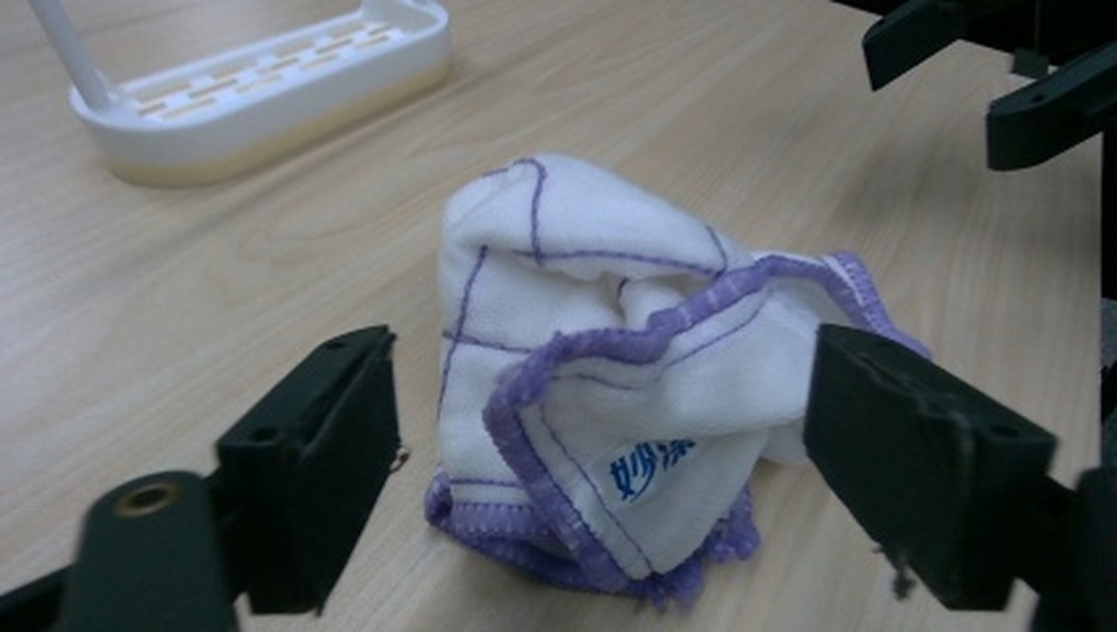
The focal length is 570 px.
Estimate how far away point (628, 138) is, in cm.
27.3
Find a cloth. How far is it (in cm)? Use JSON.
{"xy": [601, 369], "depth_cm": 10.3}
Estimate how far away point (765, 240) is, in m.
0.23
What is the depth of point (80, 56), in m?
0.19
